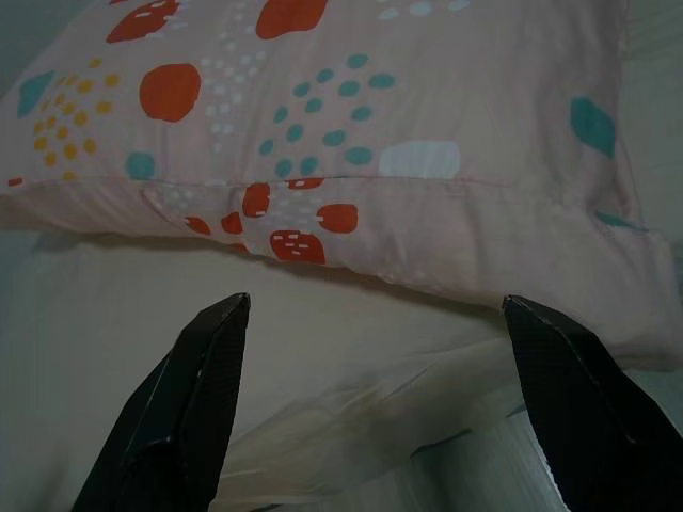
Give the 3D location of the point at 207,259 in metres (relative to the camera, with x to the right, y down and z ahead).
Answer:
(-0.128, 0.009, 0.409)

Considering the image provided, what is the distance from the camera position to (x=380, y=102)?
0.872 ft

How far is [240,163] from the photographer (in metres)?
0.307

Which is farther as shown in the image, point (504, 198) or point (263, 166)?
point (263, 166)

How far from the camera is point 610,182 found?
24.7 centimetres

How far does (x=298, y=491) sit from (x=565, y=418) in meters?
0.393

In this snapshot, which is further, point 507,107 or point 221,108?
point 221,108

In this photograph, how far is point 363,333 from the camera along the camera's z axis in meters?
0.326

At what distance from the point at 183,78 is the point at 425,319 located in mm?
259

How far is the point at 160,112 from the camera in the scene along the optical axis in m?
0.330

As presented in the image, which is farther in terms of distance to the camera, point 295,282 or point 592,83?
point 295,282

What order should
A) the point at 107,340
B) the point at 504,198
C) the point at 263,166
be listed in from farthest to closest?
the point at 107,340, the point at 263,166, the point at 504,198

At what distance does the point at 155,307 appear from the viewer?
418 mm

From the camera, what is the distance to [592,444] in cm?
7.4

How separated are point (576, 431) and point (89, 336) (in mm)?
486

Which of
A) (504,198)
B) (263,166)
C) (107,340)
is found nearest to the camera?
(504,198)

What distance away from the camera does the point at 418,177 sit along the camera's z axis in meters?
0.244

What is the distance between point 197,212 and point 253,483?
246mm

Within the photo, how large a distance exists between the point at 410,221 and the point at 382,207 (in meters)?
0.019

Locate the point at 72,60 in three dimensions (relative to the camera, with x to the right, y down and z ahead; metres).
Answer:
(-0.247, -0.173, 0.394)

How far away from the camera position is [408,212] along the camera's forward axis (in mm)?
247

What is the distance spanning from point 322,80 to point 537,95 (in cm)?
13.3

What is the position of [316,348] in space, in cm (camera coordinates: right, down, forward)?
(-2.1, 7.6, 33.6)
